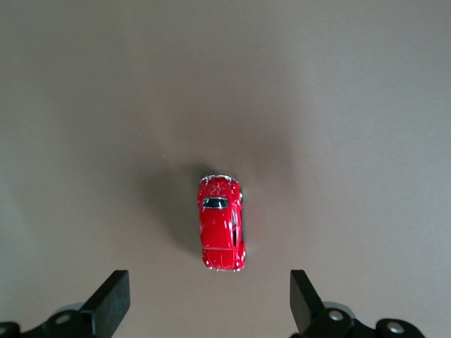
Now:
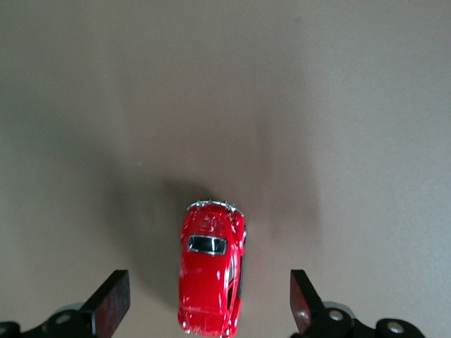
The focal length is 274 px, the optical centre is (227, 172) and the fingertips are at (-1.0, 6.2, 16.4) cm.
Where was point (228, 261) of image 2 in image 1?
[230, 212]
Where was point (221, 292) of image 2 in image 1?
[228, 234]
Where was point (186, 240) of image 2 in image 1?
[201, 203]
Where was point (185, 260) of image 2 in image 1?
[202, 218]
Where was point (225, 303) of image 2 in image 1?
[232, 241]
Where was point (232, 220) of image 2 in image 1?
[230, 186]
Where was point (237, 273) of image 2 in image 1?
[238, 221]
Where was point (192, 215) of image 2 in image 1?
[203, 186]
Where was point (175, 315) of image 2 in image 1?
[201, 259]
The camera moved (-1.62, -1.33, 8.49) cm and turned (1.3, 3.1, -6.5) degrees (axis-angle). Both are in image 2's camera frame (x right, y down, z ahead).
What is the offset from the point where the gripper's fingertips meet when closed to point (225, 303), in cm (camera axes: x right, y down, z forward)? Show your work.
Same point in image 1: (232, 241)
Lens distortion: small
Without the rotation = (232, 241) rotated by (-1.3, -3.1, 6.5) degrees = (209, 247)
Shift in y = 247 - 303 = -56 px
Pixels from centre = 247 - 172 = 75 px
Depth = (focal length * move down - pixels from centre * move ahead) / shift = (274 * (-1.33) - 75 * 8.49) / (-56) = (-364.42 - 636.75) / (-56) = -1001.17 / (-56) = 17.9 cm
Right of the camera = (x - centre x) * depth / focal length = (225 - 227) * 17.9 / 274 = -0.1 cm
Down from the camera = (y - centre y) * depth / focal length = (303 - 172) * 17.9 / 274 = 8.6 cm
From the fingertips = (right, down, depth) - fingertips = (-0.1, 8.6, 17.9) - (-1.0, 6.2, 16.4) = (0.9, 2.4, 1.5) cm
Between the fingers? no
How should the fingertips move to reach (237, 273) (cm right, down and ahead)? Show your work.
Same point in image 1: (238, 221)
Lens distortion: small
Without the rotation = (238, 221) rotated by (-1.3, -3.1, 6.5) degrees = (217, 228)
Shift in y = 228 - 273 = -45 px
Pixels from centre = 228 - 172 = 56 px
Depth = (focal length * move down - pixels from centre * move ahead) / shift = (274 * (-1.33) - 56 * 8.49) / (-45) = (-364.42 - 475.44) / (-45) = -839.86 / (-45) = 18.7 cm
Right of the camera = (x - centre x) * depth / focal length = (237 - 227) * 18.7 / 274 = 0.7 cm
Down from the camera = (y - centre y) * depth / focal length = (273 - 172) * 18.7 / 274 = 6.9 cm
From the fingertips = (right, down, depth) - fingertips = (0.7, 6.9, 18.7) - (-1.0, 6.2, 16.4) = (1.7, 0.7, 2.3) cm
Between the fingers? no
